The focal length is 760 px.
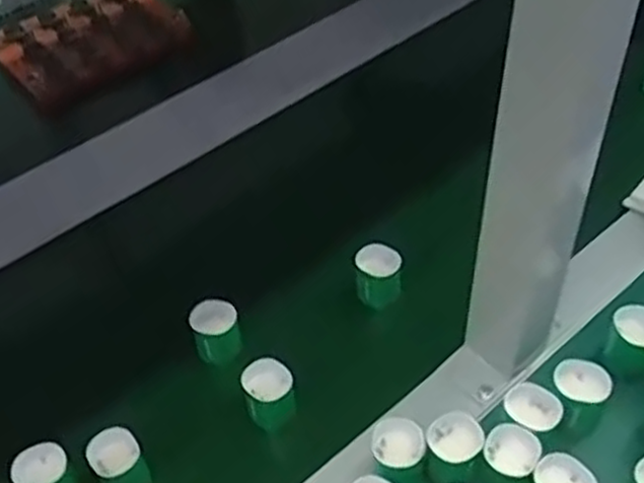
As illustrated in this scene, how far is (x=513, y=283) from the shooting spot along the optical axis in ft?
1.474

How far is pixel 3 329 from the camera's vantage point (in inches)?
30.48

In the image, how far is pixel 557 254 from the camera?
433mm

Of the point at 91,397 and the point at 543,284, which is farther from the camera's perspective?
the point at 91,397

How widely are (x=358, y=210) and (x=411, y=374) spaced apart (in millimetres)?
155

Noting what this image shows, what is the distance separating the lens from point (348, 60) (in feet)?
2.512

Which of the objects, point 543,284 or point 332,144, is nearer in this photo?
point 543,284

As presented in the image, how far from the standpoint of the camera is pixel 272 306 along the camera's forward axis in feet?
2.430

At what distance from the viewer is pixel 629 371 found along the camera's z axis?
469 mm

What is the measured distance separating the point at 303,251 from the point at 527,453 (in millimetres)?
344

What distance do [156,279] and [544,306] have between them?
17.19 inches

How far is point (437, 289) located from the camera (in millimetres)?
660

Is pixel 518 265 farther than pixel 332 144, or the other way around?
pixel 332 144

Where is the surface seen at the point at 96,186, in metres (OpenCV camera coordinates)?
(-0.249, -0.061, 0.829)

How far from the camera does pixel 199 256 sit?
0.759 meters

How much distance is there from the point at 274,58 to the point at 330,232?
0.218 meters

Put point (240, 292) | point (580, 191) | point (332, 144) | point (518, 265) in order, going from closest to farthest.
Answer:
point (580, 191) → point (518, 265) → point (332, 144) → point (240, 292)

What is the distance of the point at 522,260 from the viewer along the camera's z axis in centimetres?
43.8

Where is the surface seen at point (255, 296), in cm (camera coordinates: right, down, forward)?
(-6.6, 5.4, 74.6)

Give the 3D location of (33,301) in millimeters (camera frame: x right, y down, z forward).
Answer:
(-299, 63, 776)

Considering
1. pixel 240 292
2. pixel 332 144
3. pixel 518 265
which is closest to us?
pixel 518 265

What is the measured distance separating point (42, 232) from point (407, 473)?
553 mm

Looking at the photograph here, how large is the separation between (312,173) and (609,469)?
0.345 meters
